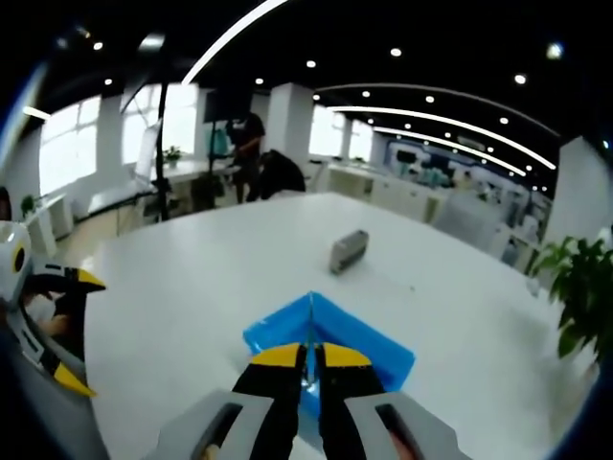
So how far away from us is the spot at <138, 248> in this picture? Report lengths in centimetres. around 40.2 centimetres
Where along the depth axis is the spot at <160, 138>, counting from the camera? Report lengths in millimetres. around 562 millimetres
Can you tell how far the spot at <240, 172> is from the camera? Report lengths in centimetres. around 215.7 centimetres
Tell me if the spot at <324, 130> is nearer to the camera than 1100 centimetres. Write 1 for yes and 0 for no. 1
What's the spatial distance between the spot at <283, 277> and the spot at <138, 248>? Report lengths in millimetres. around 410 millimetres
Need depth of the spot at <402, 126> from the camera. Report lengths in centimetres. around 458.2 centimetres
